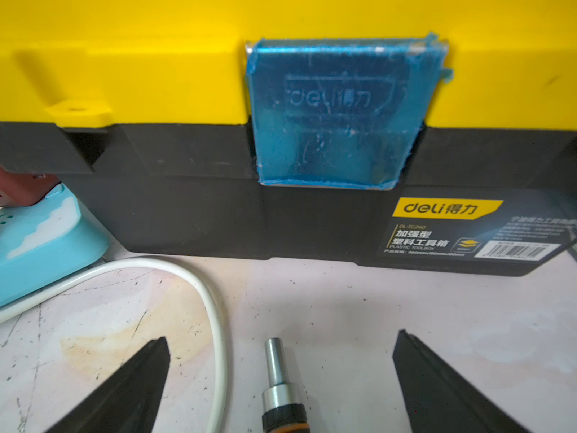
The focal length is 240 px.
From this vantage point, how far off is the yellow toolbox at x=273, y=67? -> 8.1 cm
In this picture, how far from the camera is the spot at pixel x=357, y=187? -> 11.6 cm
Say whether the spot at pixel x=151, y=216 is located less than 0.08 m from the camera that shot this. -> No
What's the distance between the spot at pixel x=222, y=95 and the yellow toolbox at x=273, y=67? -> 2.1 cm
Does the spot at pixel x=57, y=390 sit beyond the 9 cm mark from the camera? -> Yes
